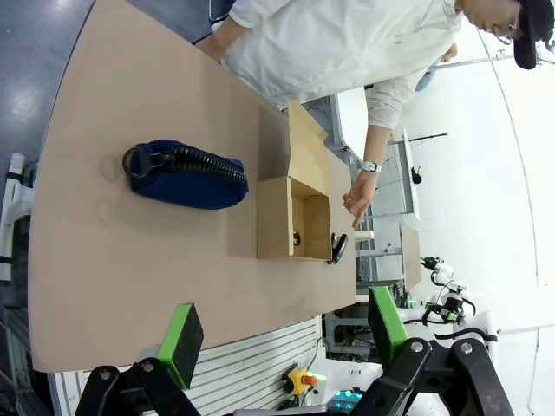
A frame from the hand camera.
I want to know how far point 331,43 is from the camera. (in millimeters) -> Approx. 647 millimeters
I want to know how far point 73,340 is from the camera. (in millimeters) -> Approx. 327 millimeters
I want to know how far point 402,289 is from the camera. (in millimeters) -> Approx. 2908 millimeters
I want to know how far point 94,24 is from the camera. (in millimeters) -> Approx. 379 millimeters
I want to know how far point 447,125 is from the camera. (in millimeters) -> Approx. 4041 millimeters
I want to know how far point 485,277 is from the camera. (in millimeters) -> Approx. 3520 millimeters
